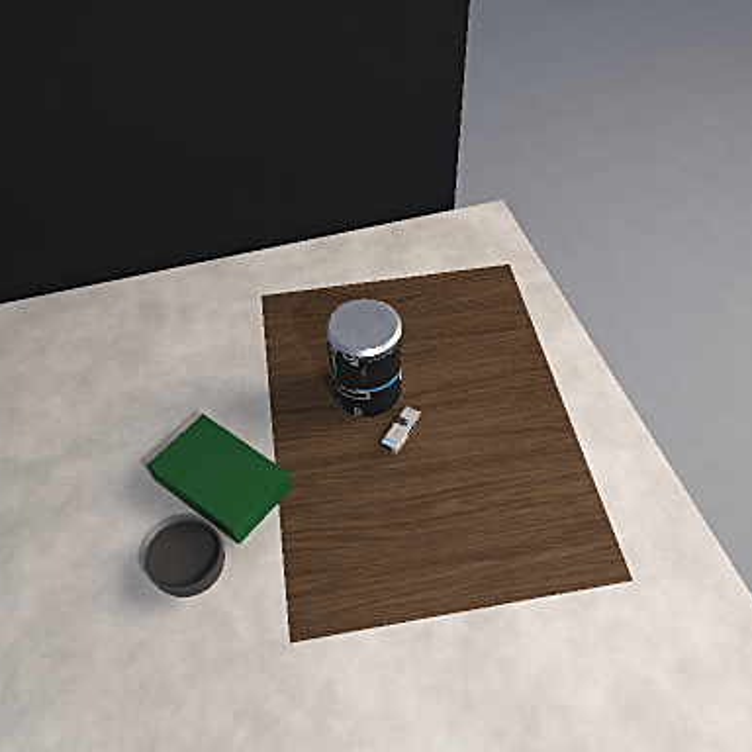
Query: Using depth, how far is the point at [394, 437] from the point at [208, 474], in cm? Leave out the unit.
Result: 18.5
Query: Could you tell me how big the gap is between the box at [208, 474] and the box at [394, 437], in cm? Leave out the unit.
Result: 9.8
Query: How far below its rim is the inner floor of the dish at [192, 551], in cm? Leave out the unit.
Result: 1.9
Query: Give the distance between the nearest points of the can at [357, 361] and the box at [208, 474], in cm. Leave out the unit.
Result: 9.9
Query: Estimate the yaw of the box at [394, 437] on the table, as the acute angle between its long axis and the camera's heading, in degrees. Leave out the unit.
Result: 33
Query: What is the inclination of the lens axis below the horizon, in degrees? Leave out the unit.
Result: 52
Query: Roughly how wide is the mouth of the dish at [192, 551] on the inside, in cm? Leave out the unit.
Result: 6.3
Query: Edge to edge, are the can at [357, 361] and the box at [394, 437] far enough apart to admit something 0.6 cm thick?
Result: Yes
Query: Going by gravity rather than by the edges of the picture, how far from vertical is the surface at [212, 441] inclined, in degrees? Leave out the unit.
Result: 90
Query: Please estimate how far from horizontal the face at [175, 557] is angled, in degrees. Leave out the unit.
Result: 0
